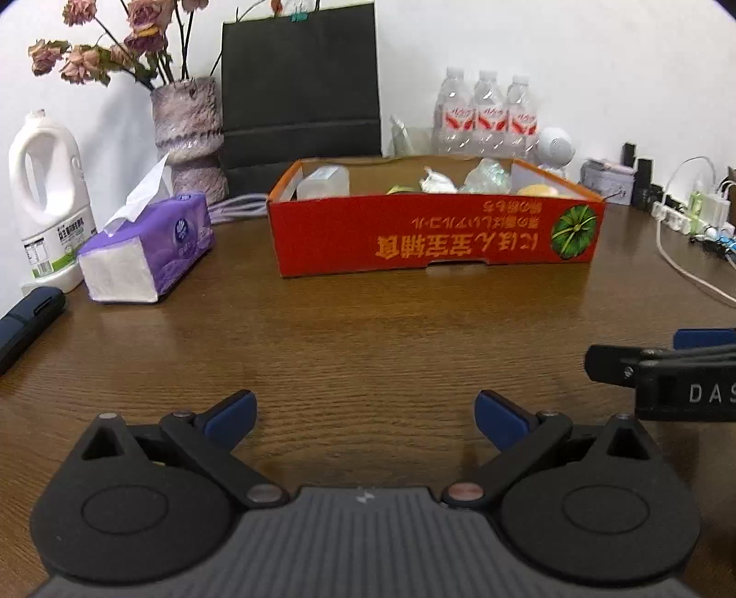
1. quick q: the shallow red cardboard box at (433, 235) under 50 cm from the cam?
Yep.
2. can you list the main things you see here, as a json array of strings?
["red cardboard box", "purple tissue pack", "white jug with a handle", "vase of flowers", "black paper bag", "clear plastic bottles", "white cable", "black gripper"]
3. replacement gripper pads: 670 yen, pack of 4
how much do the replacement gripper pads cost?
the replacement gripper pads cost 670 yen.
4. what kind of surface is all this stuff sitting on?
it's all on a brown surface with a wood grain look.
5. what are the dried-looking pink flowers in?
the flowers are in a rough, textured grey-pink vase.
